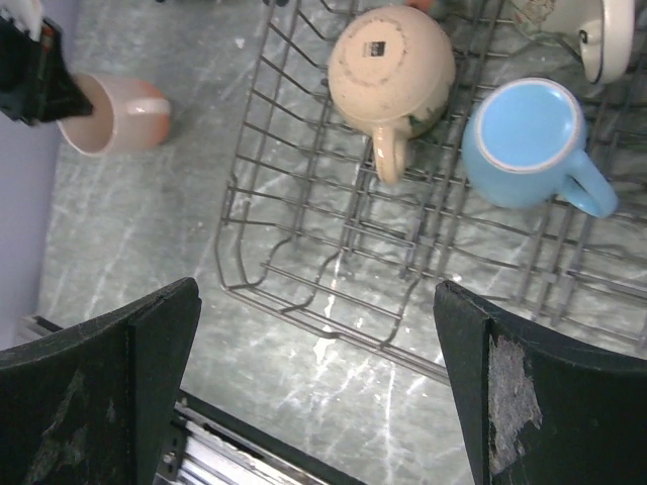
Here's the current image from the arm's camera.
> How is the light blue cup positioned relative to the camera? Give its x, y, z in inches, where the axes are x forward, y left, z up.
(9.3, -4.5, 2.4)
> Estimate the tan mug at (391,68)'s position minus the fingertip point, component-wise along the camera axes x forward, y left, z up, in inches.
(5.3, -1.8, 5.5)
